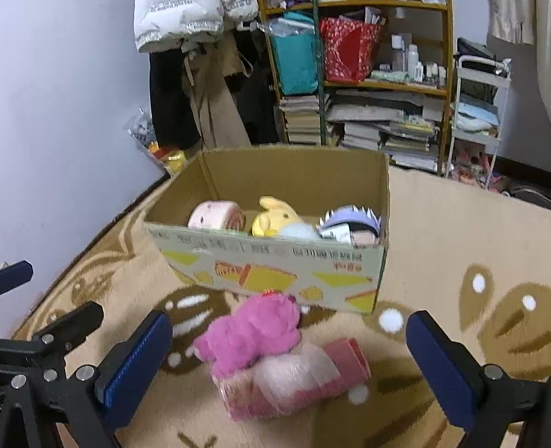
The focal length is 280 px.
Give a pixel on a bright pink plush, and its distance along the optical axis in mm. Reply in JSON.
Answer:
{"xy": [254, 333], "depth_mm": 250}

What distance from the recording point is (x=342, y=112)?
1035 mm

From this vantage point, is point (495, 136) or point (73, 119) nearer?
point (495, 136)

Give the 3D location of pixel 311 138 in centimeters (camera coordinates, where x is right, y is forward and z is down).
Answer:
(14.7, 112.1, -35.6)

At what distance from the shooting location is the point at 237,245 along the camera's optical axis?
0.24 metres

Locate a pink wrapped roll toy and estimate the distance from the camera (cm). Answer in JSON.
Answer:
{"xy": [300, 380], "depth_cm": 21.6}

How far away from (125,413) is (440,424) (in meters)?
0.26

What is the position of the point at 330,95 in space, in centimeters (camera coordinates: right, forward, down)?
(21.4, 102.0, -51.4)

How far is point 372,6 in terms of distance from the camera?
0.71 meters

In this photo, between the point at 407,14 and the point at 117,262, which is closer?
the point at 117,262

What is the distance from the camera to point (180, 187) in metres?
0.34

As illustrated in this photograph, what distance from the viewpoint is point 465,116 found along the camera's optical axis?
771mm

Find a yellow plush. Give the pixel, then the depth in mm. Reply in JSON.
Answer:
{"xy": [275, 217], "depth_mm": 313}

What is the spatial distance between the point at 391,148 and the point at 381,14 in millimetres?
552

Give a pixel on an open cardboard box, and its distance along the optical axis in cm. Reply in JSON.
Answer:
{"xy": [273, 274], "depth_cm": 26.3}

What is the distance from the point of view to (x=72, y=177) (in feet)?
3.12

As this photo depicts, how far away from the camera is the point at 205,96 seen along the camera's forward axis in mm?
1061

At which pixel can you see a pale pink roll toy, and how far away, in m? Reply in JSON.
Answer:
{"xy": [218, 215], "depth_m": 0.342}

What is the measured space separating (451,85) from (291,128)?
2.197ft

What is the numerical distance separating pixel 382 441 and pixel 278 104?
1.15 metres

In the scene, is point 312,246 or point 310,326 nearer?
point 312,246

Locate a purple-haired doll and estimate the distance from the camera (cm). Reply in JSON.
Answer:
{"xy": [349, 224], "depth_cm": 29.0}

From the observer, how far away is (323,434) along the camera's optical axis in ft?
0.64
